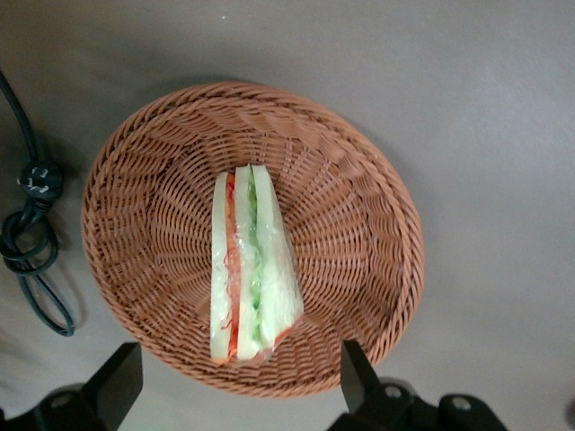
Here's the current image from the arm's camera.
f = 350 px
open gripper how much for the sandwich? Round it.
about 6 cm

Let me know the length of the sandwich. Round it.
about 15 cm

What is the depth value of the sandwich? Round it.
about 25 cm

